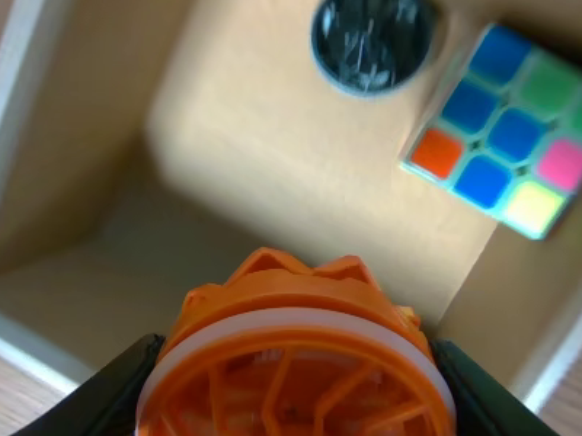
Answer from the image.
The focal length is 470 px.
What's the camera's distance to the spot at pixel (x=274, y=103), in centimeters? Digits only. 22.9
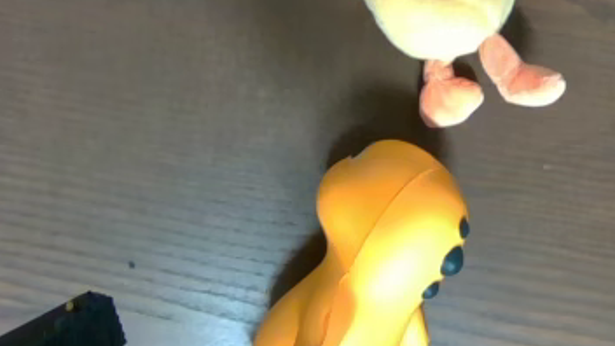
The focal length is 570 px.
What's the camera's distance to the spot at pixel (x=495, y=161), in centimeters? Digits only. 28.7
